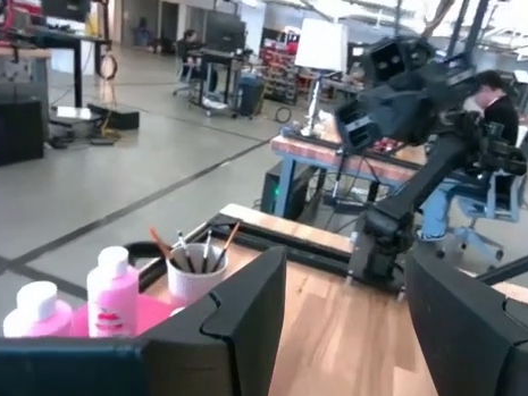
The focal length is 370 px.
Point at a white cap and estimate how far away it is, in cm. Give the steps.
Position in the image: (38, 293)
Endpoints: (37, 281), (37, 320)
Size in pixels = 320 - 281 = 39 px
Actual size ≈ 3.4 cm
Depth = focal length × actual size / size in pixels = 370 × 3.4 / 39 = 32.3 cm
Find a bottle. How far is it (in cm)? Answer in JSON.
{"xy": [114, 276], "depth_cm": 38.4}
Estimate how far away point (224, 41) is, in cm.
539.9
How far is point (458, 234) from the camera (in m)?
3.107
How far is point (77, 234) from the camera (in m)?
2.235
